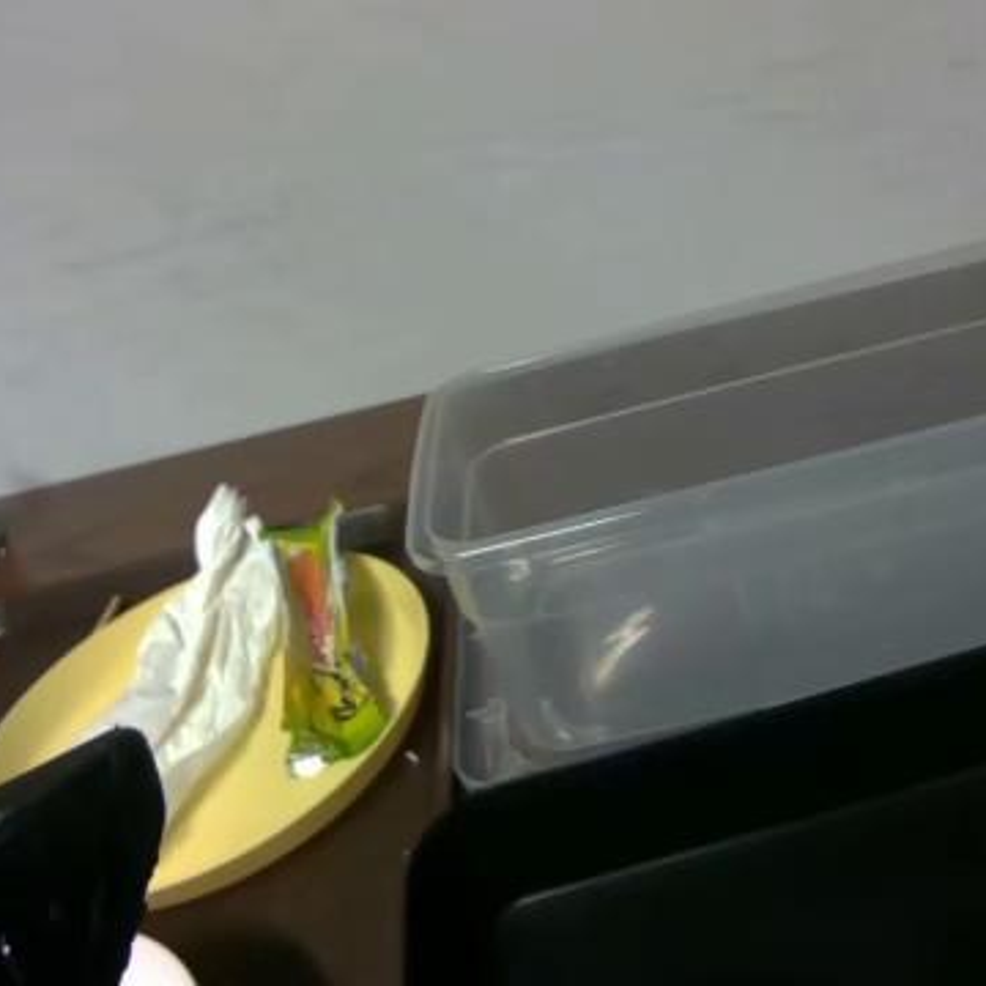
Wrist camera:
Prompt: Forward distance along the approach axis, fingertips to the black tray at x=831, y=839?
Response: It's 124 millimeters.

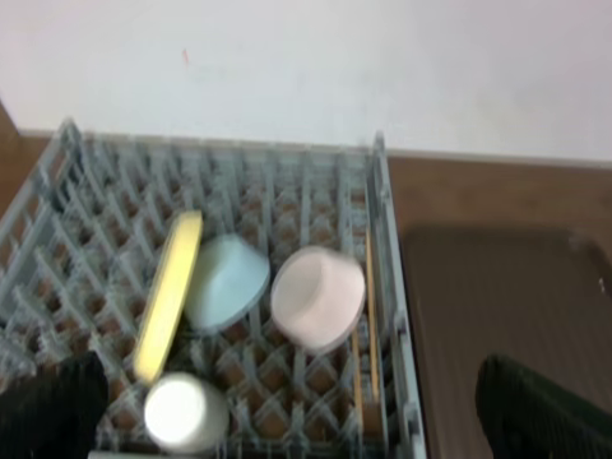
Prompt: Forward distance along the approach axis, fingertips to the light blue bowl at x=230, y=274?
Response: It's 311 millimeters.

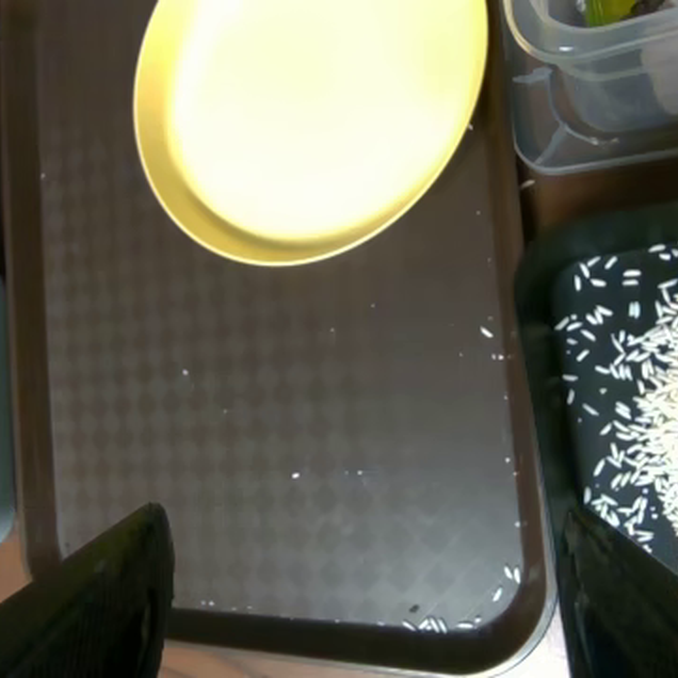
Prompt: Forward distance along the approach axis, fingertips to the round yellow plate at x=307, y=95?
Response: It's 250 millimeters.

